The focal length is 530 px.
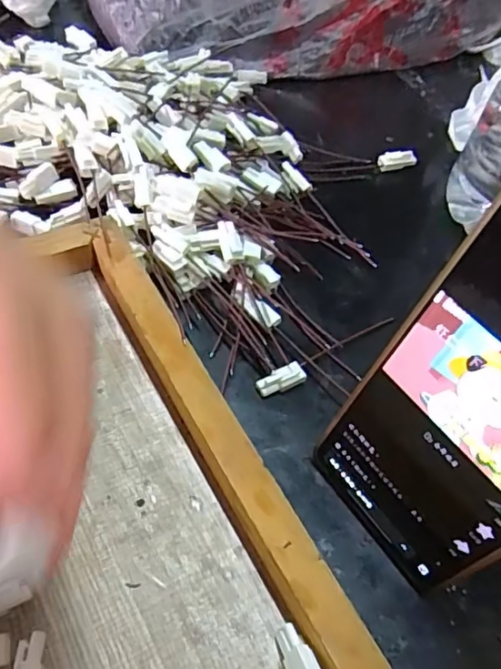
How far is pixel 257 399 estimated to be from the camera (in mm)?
276

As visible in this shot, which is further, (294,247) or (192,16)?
(192,16)

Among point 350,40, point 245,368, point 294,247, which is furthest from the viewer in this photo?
point 350,40

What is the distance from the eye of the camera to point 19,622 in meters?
0.189

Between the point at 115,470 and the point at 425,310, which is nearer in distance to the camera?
the point at 425,310

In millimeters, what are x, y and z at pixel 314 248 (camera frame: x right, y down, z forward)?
(39, -52, 343)

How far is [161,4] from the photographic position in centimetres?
42.9

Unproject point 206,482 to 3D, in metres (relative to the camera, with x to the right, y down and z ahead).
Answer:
(-0.020, 0.068, 0.238)

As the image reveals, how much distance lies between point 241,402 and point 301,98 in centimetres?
32.6

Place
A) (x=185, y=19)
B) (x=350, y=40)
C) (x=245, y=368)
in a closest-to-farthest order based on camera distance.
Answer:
(x=245, y=368) → (x=185, y=19) → (x=350, y=40)

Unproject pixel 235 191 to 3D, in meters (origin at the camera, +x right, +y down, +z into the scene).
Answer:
(-0.011, -0.086, 0.335)

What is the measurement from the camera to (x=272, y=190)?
0.357 metres

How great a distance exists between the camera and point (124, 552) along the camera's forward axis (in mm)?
213

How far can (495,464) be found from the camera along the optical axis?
0.183 metres

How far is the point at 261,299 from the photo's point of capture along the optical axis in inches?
11.96

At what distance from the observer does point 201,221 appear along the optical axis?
331mm

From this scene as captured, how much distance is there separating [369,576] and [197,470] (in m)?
0.088

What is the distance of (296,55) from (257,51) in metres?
0.034

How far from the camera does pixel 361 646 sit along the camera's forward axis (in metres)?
0.188

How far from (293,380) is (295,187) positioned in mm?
159

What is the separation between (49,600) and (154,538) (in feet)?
0.155

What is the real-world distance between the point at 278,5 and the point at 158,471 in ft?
1.383

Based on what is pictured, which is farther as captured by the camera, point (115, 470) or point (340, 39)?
point (340, 39)
